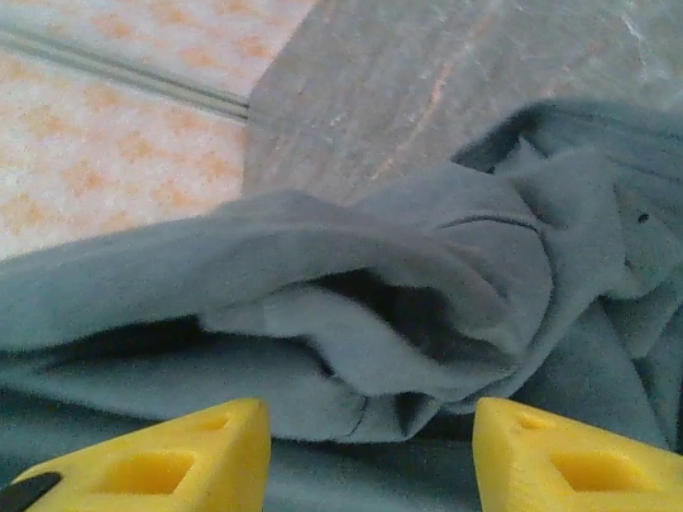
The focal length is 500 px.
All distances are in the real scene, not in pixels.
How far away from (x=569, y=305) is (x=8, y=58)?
85.6 cm

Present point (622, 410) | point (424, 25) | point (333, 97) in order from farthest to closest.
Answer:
point (333, 97), point (424, 25), point (622, 410)

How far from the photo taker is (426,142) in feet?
1.27

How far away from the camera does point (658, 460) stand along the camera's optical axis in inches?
2.60

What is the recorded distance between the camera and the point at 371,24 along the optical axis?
498 mm

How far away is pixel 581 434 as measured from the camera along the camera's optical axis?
74mm

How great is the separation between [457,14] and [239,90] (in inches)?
22.05

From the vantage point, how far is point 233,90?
86.1 centimetres

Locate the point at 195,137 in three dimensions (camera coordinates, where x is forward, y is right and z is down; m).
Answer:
(0.850, -0.249, -0.204)

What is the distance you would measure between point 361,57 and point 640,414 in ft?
1.43

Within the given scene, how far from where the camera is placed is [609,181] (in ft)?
0.53

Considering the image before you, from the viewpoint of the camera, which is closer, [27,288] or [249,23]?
[27,288]

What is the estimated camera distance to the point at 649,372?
0.19 meters

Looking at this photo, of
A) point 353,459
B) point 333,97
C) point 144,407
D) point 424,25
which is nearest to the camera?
point 144,407

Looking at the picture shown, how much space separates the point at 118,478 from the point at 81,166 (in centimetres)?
77.9

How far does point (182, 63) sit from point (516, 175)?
753 millimetres

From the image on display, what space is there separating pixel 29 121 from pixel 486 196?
0.77m

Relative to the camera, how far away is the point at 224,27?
0.72m

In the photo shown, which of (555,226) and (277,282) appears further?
(555,226)

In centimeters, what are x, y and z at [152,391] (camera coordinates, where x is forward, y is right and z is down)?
(11.7, -4.3, 3.1)

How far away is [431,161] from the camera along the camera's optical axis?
0.38 metres

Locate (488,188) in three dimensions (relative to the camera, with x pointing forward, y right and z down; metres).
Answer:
(0.162, 0.049, -0.022)
